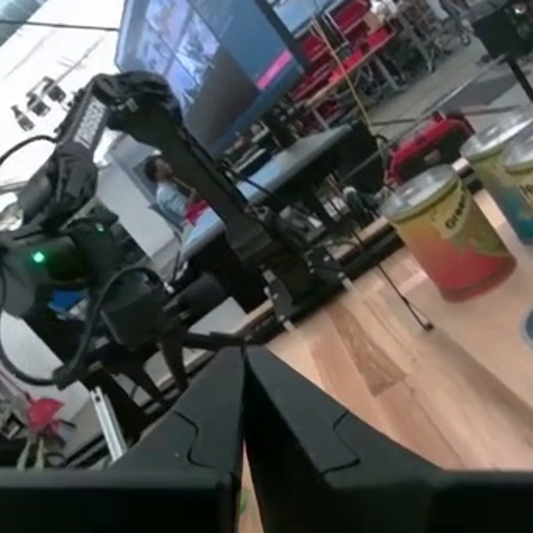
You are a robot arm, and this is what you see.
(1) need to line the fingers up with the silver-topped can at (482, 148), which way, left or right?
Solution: right
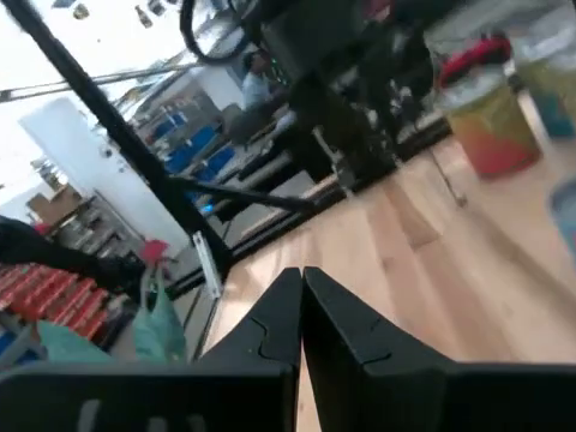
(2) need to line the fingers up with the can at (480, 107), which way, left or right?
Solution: right
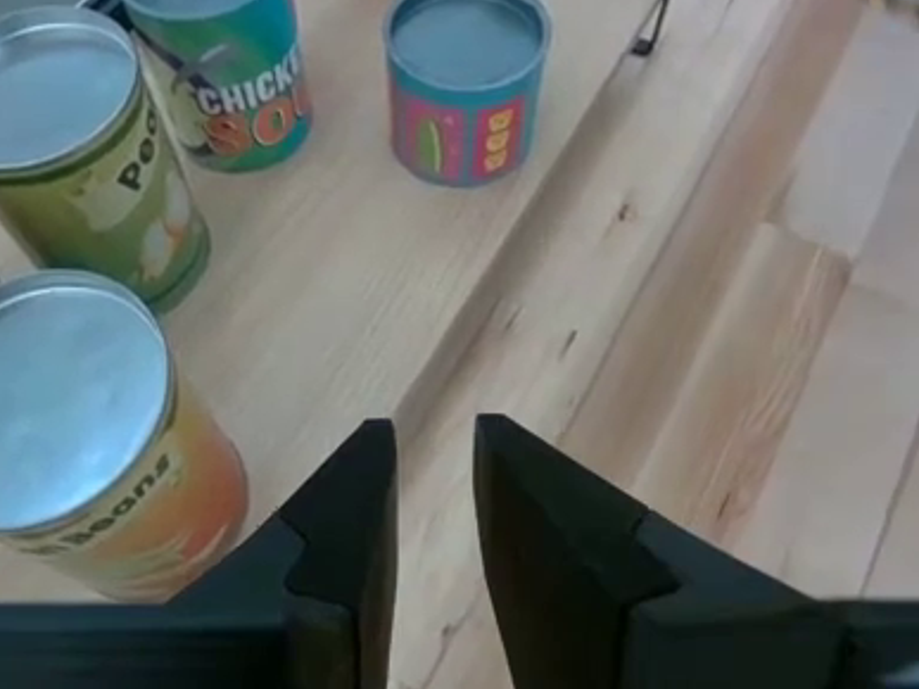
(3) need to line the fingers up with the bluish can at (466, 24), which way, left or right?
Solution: right
